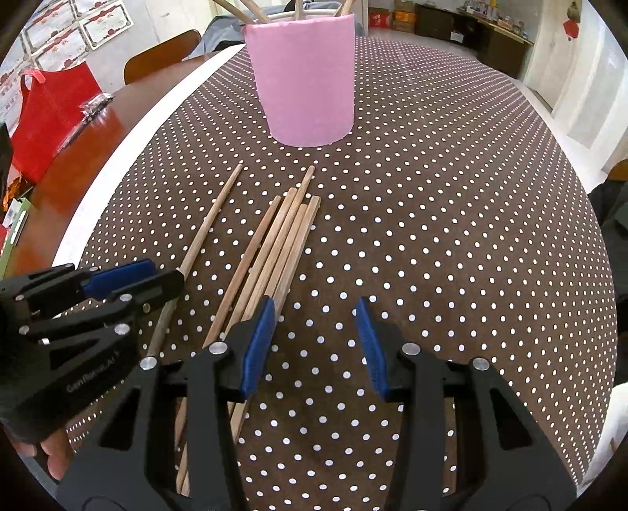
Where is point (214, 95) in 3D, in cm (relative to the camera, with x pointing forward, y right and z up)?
(28.2, -13.6, 21.1)

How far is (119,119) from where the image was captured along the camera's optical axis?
13.34 inches

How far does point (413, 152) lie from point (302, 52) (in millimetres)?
128

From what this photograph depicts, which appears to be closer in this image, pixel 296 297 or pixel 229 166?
pixel 296 297

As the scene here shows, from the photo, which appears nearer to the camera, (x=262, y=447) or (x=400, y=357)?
(x=400, y=357)

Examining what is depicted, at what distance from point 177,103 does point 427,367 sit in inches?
16.75

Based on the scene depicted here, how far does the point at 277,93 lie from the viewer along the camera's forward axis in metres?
0.159

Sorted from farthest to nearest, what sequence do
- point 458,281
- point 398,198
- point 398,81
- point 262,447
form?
1. point 398,81
2. point 398,198
3. point 458,281
4. point 262,447

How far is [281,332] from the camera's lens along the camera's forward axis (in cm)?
13.5

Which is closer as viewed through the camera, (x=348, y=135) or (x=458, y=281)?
(x=458, y=281)

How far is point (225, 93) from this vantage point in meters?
0.280

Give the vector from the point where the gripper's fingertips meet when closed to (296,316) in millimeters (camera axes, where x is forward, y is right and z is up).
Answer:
(10, -9, -7)

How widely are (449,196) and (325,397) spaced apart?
6.68 inches

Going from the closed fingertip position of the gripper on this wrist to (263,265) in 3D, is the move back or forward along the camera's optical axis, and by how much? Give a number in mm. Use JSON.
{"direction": "forward", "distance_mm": 25}

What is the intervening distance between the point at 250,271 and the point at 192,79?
0.417 m

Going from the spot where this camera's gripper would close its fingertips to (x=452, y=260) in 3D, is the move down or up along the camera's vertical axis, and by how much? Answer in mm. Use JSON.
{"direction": "up", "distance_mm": 24}

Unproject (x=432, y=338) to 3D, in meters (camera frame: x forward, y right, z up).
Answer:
(0.124, 0.074, -0.057)

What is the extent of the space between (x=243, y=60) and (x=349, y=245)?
424 mm

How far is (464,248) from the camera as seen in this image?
0.488 feet

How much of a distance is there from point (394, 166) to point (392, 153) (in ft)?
0.053

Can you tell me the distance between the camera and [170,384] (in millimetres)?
63

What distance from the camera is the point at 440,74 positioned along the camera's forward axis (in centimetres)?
28.4

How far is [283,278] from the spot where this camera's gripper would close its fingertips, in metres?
0.030

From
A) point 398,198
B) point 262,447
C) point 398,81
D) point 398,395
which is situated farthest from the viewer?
point 398,81

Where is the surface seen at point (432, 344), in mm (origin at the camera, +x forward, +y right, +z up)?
(122, 73, -61)

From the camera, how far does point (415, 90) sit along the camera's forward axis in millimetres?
252

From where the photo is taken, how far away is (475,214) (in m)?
0.161
